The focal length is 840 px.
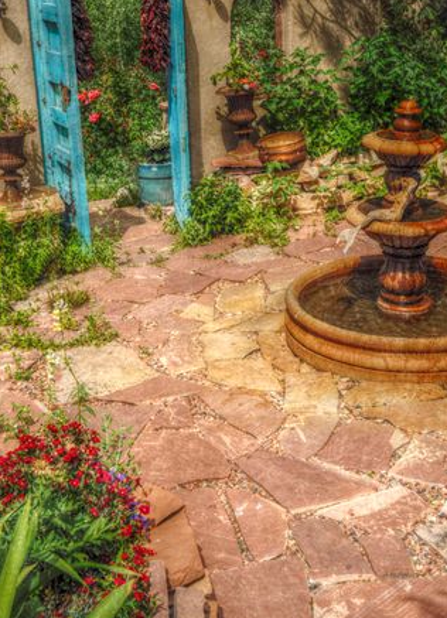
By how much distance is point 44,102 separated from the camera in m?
7.58

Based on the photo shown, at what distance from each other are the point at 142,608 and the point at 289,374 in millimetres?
2587

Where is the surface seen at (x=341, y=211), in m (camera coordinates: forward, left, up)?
(8.34, -1.18, 0.97)

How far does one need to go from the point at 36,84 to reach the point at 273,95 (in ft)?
8.50

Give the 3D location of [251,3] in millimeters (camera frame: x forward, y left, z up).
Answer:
(12863, -436, 4784)

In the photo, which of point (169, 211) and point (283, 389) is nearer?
point (283, 389)

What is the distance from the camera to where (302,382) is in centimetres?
533

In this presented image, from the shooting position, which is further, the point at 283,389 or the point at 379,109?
the point at 379,109

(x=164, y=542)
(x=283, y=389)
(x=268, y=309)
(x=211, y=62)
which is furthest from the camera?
(x=211, y=62)

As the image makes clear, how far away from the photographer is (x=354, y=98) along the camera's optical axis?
368 inches

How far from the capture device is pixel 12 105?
7.40m

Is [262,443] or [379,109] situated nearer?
[262,443]

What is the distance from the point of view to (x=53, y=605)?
3.03 meters

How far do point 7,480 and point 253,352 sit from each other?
8.44ft

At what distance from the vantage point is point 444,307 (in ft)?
19.4

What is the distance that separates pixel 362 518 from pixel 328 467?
17.8 inches

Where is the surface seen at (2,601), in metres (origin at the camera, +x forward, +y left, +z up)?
(2.22, 0.58, -0.76)

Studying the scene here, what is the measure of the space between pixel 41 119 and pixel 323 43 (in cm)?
362

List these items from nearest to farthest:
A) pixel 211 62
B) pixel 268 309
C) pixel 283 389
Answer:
1. pixel 283 389
2. pixel 268 309
3. pixel 211 62

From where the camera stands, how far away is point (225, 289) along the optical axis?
268 inches

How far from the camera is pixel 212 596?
142 inches

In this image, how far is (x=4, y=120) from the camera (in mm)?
7271

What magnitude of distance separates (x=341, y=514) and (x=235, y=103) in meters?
5.43
